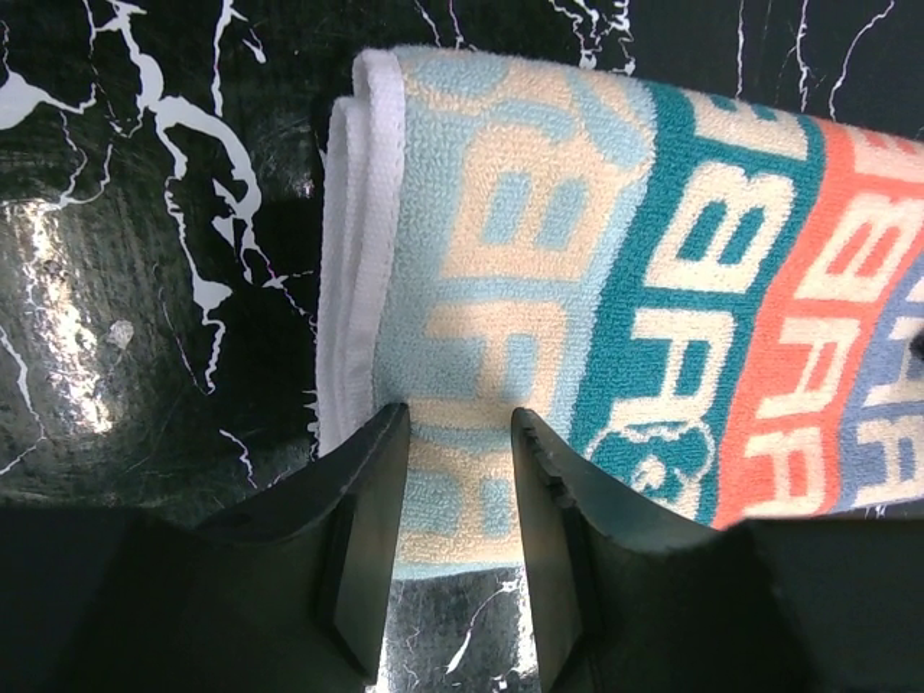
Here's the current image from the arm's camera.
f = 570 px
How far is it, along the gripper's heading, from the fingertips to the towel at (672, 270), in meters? Roughly 0.034 meters ahead of the tips.
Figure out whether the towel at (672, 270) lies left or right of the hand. Right, judging by the image.
